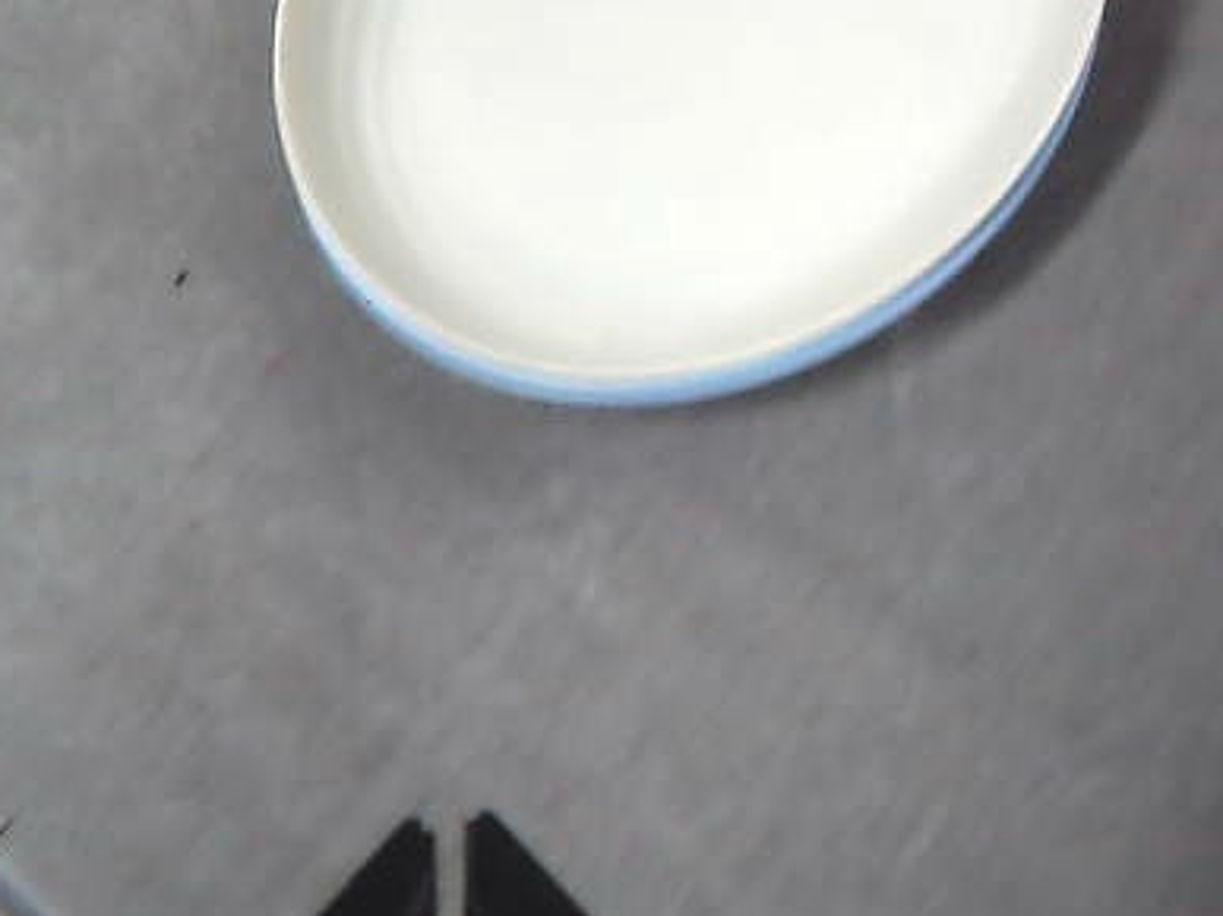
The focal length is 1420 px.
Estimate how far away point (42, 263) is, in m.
0.422
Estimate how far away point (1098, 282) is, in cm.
32.4
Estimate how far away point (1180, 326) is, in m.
0.315
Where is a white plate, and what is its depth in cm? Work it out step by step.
Location: (681, 67)
Opposite edges: (276, 86), (1079, 86)
Span in pixels = 1079 − 276 = 803 px
Physical span ≈ 19.5 cm
Depth = focal length × physical span / span in pixels = 1420 × 19.5 / 803 = 34.5 cm
